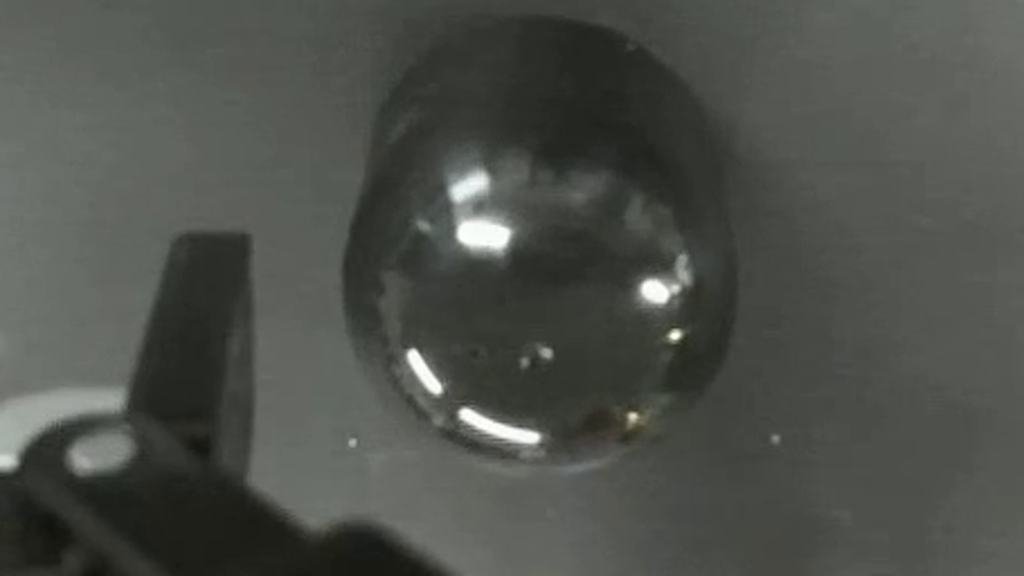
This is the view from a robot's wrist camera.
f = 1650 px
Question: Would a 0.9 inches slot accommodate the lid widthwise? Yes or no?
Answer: no

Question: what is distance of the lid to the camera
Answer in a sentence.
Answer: Its depth is about 7.9 inches.

